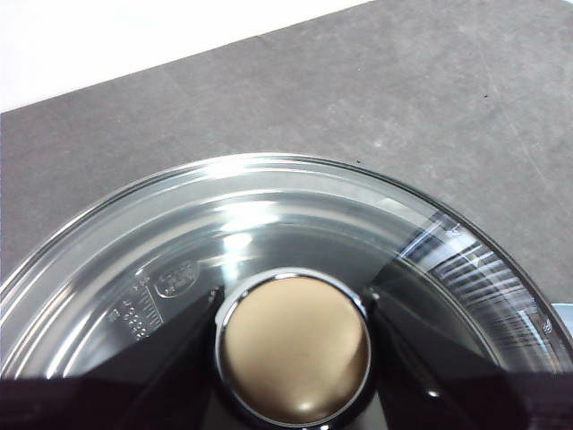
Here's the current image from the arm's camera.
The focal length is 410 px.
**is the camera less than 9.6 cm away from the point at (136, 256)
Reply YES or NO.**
NO

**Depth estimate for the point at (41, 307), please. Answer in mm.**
Approximately 159 mm.

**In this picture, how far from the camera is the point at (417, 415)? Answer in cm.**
I'd say 8.6 cm.

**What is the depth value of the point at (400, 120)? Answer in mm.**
Somewhere near 503 mm.

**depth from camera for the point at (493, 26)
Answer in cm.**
Looks like 66.0 cm.

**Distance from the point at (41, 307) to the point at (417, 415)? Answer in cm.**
Somewhere around 14.4 cm.

